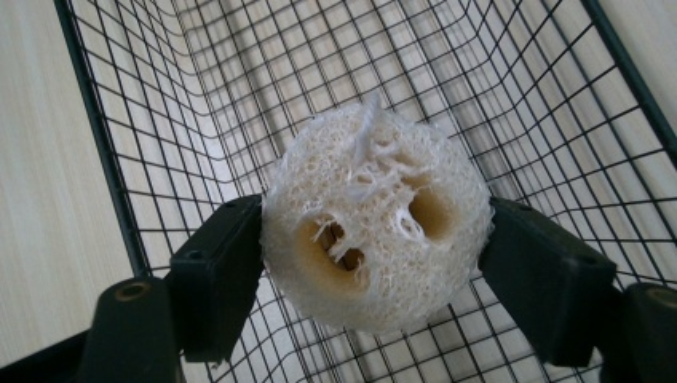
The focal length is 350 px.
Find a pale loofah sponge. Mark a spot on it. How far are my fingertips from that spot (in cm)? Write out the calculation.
Where the fingertips would meet: pixel (365, 211), depth ~ 11.2 cm
Pale loofah sponge: pixel (377, 209), depth ~ 7.7 cm
Ahead = object depth - fingertip depth = 7.7 - 11.2 = -3.5 cm
Right of the fingertips ~ 0.0 cm
Down from the fingertips ~ -0.2 cm
Distance = sqrt(ahead**2 + right**2 + down**2) = sqrt((-3.5)**2 + 0.0**2 + (-0.2)**2) = 3.5 cm
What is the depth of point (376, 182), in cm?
7.5
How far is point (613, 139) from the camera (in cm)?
15.6
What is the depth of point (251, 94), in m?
0.189
